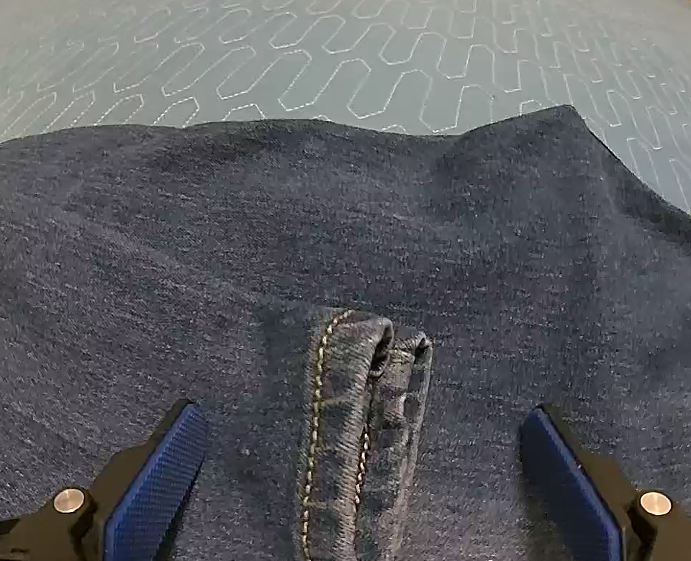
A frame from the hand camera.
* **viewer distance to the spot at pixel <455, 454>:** 0.100 m
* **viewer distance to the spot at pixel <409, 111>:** 0.216 m
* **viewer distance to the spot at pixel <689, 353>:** 0.114 m
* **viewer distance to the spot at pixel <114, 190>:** 0.139 m
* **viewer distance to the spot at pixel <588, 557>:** 0.061 m
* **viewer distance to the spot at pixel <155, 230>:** 0.132 m
